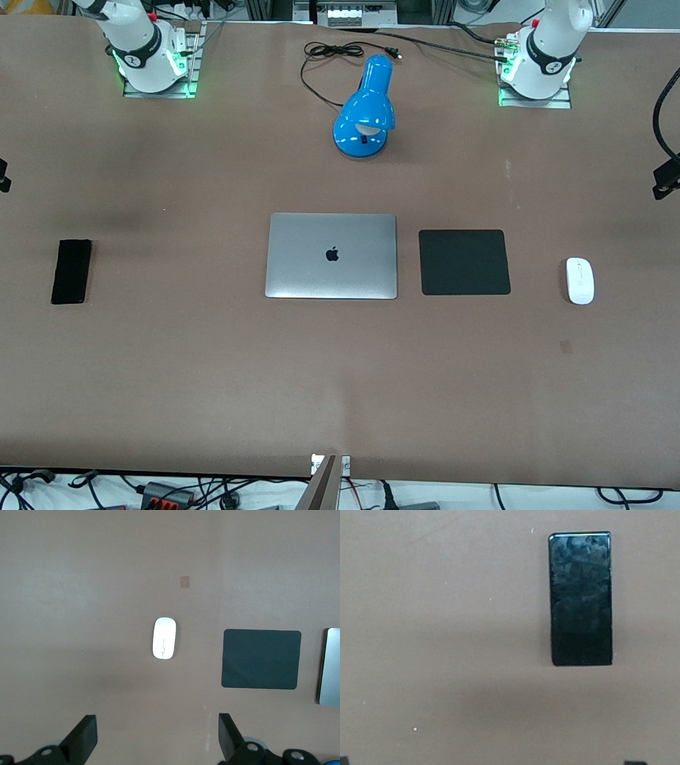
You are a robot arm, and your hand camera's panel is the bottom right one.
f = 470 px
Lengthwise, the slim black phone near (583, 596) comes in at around 154 millimetres.
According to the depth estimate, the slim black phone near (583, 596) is 540 millimetres from the camera.
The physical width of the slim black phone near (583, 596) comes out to 71 millimetres.
